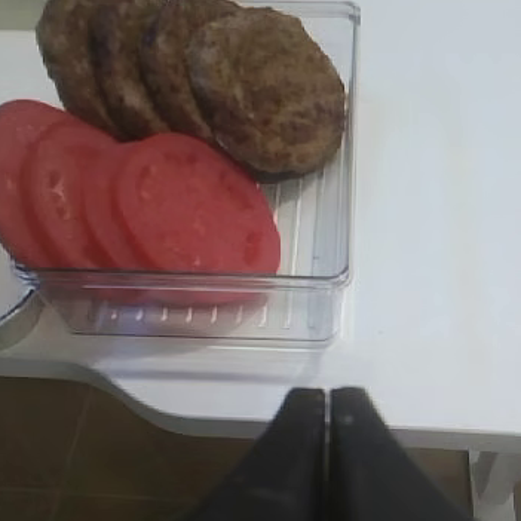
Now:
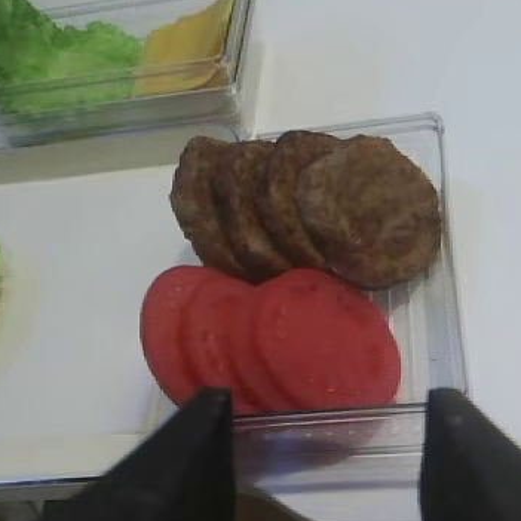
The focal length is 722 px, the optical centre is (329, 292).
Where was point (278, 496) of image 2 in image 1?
[119, 381]
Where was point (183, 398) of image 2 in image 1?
[16, 243]
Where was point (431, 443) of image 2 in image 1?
on the gripper
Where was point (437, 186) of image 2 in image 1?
[345, 81]
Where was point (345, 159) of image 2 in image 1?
[248, 26]
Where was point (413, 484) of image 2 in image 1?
[277, 381]
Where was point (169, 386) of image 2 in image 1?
[1, 226]
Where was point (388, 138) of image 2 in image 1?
[299, 19]
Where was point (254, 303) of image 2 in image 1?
[120, 159]
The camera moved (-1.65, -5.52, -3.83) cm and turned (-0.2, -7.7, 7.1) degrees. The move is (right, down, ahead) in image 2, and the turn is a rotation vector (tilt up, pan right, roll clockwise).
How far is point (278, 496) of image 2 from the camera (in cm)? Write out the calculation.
In image 1: (119, 381)
Lens distortion: small
With the camera's turn undone = (119, 381) rotated by (0.2, 7.7, -7.1) degrees = (233, 395)
Disparity in y = 395 − 496 = -101 px
Pixels from centre = 395 − 292 = 103 px
Depth = (focal length × move down − pixels from centre × move ahead) ÷ disparity = (722 × (-5.52) − 103 × (-3.83)) ÷ (-101) = (-3985.44 − (-394.49)) ÷ (-101) = -3590.95 ÷ (-101) = 35.6 cm
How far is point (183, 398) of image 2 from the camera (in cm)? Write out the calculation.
In image 1: (16, 243)
Lens distortion: small
With the camera's turn undone = (16, 243) rotated by (0.2, 7.7, -7.1) degrees = (122, 274)
Disparity in y = 274 − 398 = -124 px
Pixels from centre = 274 − 292 = -18 px
Depth = (focal length × move down − pixels from centre × move ahead) ÷ disparity = (722 × (-5.52) − (-18) × (-3.83)) ÷ (-124) = (-3985.44 − 68.94) ÷ (-124) = -4054.38 ÷ (-124) = 32.7 cm
